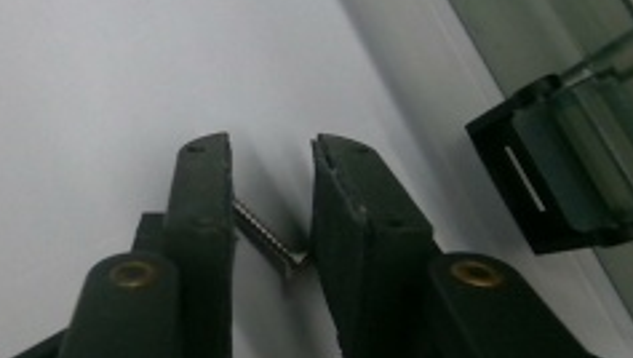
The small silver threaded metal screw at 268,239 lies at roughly 11 cm from the camera.
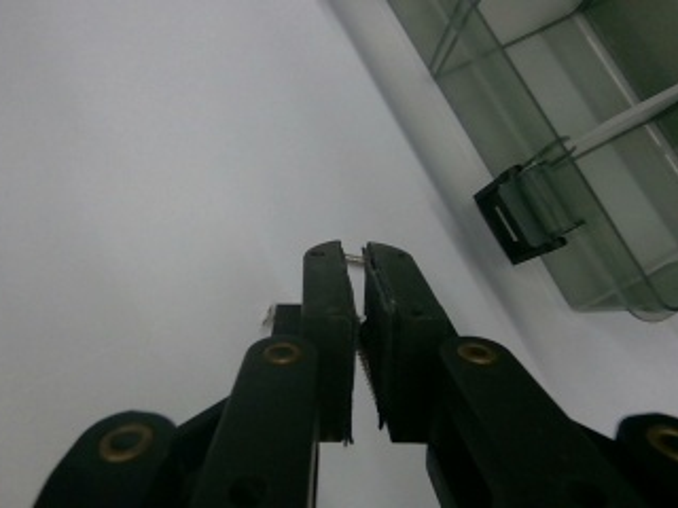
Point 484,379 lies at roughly 6 cm from the camera.
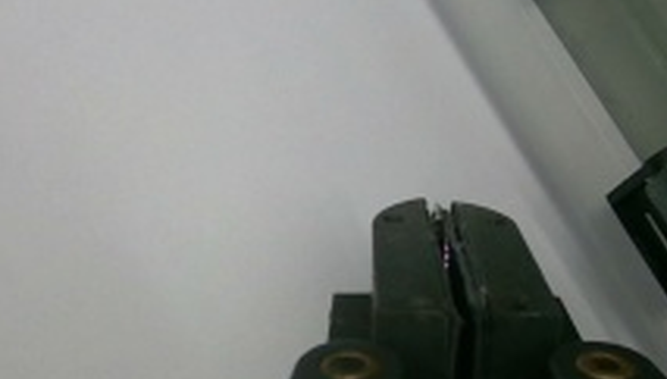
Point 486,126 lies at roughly 14 cm from the camera.
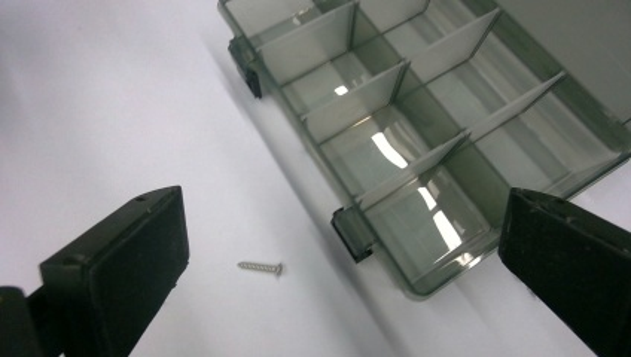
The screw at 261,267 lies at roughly 18 cm from the camera.
